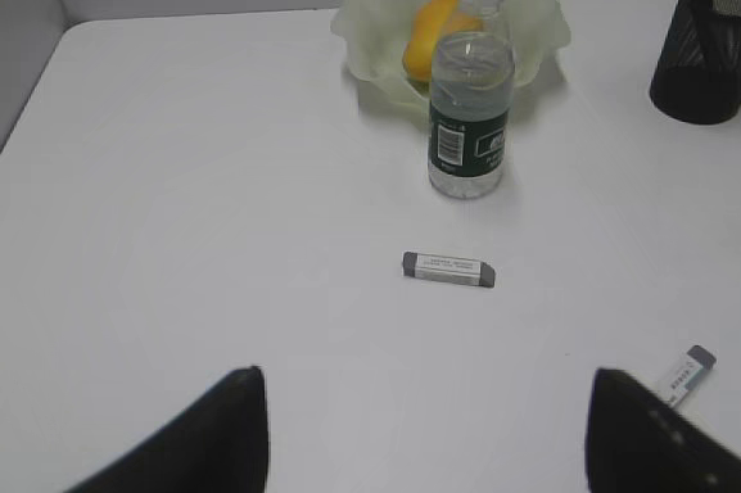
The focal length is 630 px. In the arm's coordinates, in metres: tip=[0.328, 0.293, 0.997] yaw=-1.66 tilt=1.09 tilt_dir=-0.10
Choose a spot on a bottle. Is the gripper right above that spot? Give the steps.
Bottle: at (471, 67)
Spot straight below the gripper: below the image
Offset right in the image ≈ 0.037 m
Offset up in the image ≈ 0.307 m
Image right, in the arm's axes = (cos(yaw), sin(yaw)) = (cos(-1.66), sin(-1.66)) = (-0.089, -0.996)
Image up, in the arm's axes = (-sin(yaw), cos(yaw)) = (0.996, -0.089)
Move = offset right × image right + offset up × image up = 0.037 × (-0.089, -0.996) + 0.307 × (0.996, -0.089) = (0.302, -0.064) m
Goal = tip + move = (0.328, 0.293) + (0.302, -0.064) = (0.630, 0.229) m
Distance to move = √(0.302² + (-0.064)²) = 0.309 m
Lined up (within 0.02 m)? 0.309 ≥ 0.02, so no
